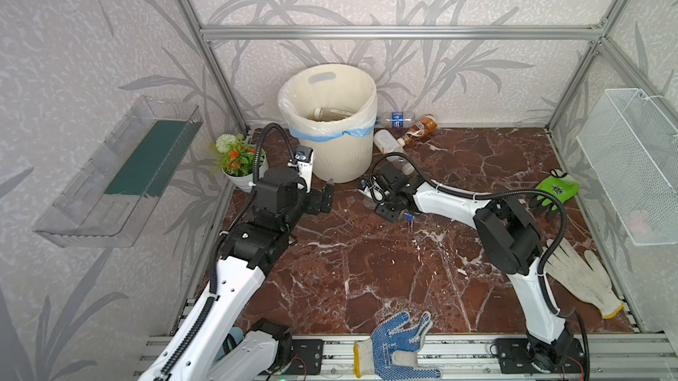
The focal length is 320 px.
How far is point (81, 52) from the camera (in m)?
0.62
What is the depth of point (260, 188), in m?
0.53
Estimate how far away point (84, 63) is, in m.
0.62
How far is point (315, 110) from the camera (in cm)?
107.3
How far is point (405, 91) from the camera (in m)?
1.17
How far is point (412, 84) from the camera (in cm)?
115.0
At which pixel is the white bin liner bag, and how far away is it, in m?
(316, 102), 1.071 m
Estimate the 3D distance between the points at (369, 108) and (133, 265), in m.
0.67
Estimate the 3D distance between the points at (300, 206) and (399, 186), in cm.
26.4
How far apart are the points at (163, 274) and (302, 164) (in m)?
0.53
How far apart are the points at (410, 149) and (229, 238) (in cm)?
75.8
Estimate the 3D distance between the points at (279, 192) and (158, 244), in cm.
52.6
